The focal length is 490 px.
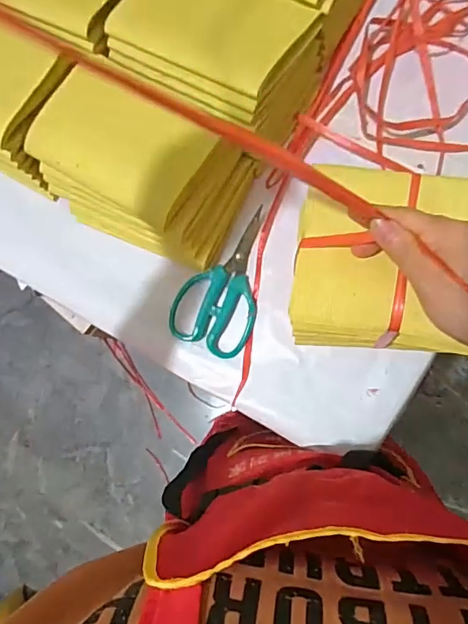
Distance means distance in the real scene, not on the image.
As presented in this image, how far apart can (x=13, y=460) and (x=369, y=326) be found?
1.43m

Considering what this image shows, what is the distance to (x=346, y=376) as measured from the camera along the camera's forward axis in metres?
0.48

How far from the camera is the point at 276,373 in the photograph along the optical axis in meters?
0.49

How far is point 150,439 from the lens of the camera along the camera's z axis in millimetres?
1390

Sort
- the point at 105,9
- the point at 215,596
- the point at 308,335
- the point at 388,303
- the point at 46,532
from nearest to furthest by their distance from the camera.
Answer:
the point at 215,596 < the point at 388,303 < the point at 308,335 < the point at 105,9 < the point at 46,532

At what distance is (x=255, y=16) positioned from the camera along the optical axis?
0.45m

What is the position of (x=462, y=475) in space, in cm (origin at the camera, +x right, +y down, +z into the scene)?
(61.8, 44.5, 125.6)

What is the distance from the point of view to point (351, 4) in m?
0.52

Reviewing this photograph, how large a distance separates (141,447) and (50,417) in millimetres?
299

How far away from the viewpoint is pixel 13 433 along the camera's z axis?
4.849 ft

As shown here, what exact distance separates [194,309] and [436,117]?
0.31 m

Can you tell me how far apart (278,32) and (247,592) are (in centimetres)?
43.6

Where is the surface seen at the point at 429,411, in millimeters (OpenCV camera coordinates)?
(546, 281, 1310)

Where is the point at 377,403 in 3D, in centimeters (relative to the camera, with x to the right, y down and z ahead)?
(14.2, 9.2, 47.0)

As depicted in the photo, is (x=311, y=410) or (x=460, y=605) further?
(x=311, y=410)

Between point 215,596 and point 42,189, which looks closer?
point 215,596

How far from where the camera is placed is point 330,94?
0.52 meters

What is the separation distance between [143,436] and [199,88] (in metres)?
1.12

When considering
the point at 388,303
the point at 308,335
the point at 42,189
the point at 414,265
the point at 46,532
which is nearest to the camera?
the point at 414,265

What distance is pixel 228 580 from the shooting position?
0.21 meters

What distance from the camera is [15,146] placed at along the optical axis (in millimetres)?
474

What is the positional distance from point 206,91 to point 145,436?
3.679ft

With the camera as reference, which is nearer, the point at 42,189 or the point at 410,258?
the point at 410,258
